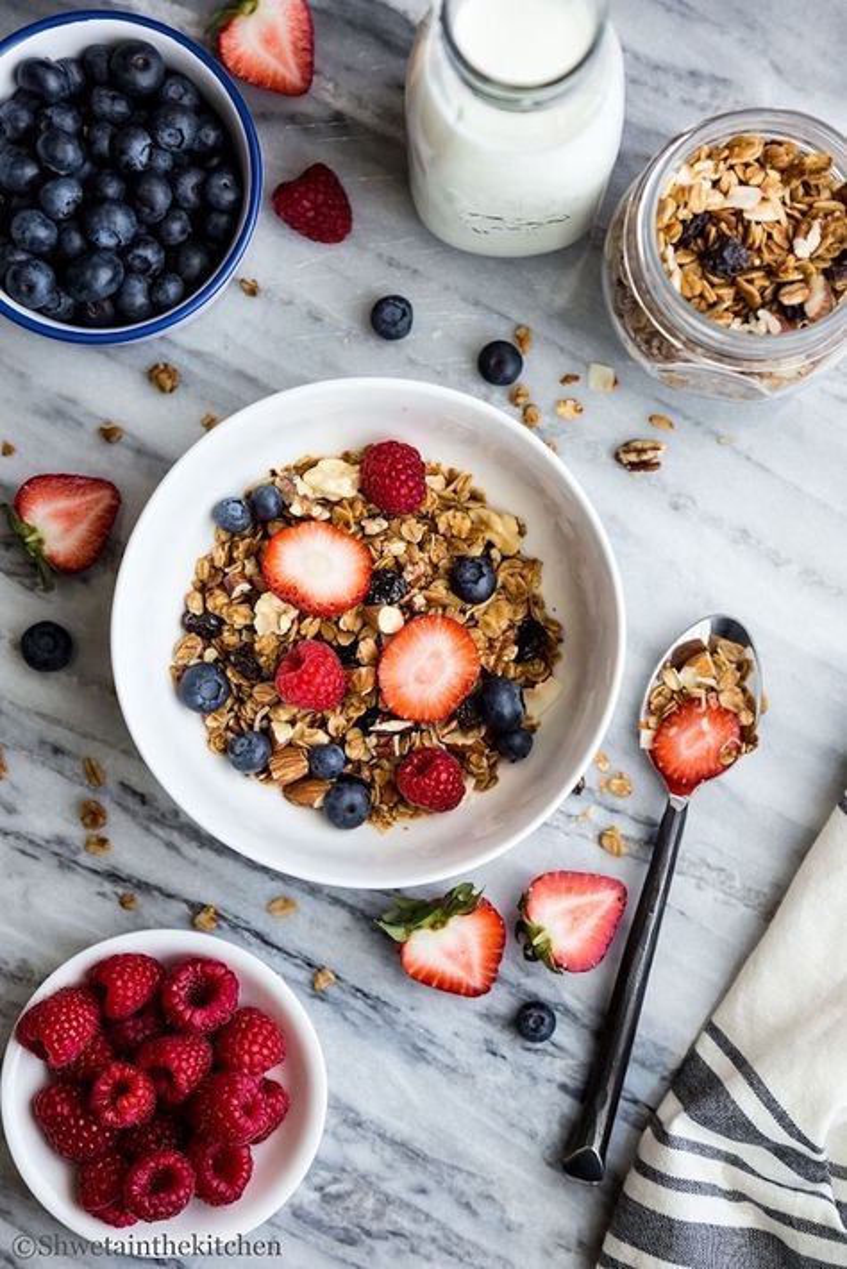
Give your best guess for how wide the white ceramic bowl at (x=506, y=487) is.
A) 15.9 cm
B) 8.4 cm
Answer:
A) 15.9 cm
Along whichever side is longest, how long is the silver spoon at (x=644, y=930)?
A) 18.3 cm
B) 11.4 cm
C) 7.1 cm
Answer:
A) 18.3 cm
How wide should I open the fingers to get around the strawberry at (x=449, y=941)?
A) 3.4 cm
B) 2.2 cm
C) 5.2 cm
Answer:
A) 3.4 cm
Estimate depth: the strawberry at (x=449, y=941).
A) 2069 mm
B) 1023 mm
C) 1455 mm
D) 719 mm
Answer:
D) 719 mm
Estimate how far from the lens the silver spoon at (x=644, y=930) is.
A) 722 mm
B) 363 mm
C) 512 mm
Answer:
A) 722 mm
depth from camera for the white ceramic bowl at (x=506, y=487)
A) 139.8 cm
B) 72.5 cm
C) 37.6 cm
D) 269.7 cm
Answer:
B) 72.5 cm
